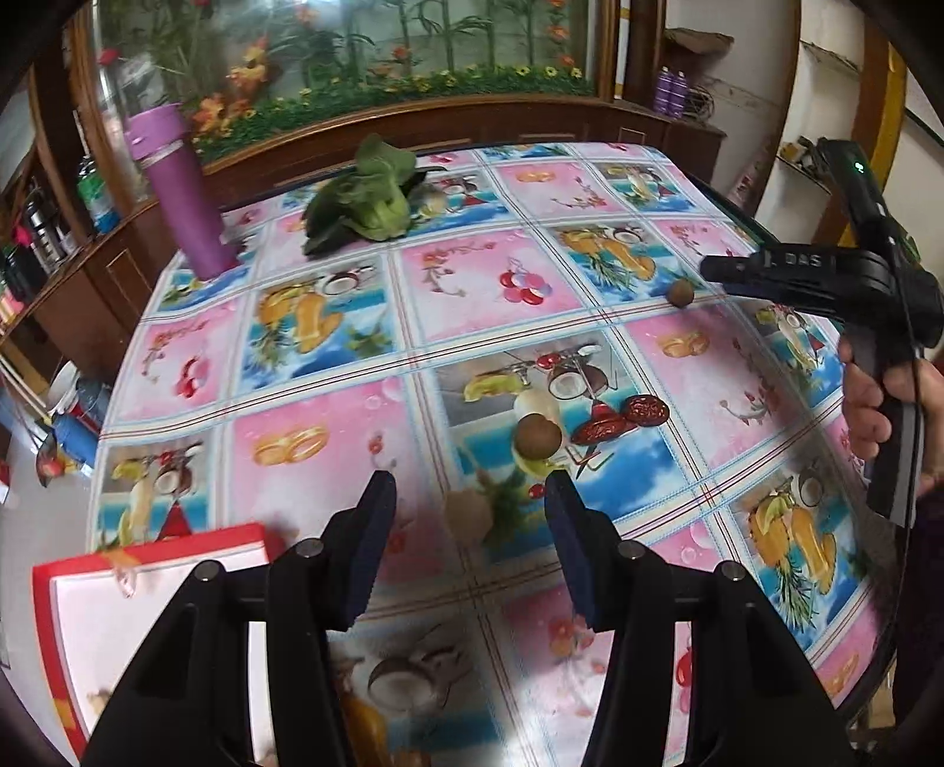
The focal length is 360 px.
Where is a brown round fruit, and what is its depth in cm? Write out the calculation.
Location: (538, 438)
Endpoints: (515, 426), (556, 451)
Span in the image = √((556 - 515)² + (451 - 426)²) = 48 px
Physical span ≈ 2.6 cm
Depth = focal length × physical span / span in the image = 360 × 2.6 / 48 = 19.5 cm
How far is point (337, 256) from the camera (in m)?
0.323
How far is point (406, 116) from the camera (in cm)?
88.2
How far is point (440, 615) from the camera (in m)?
0.151
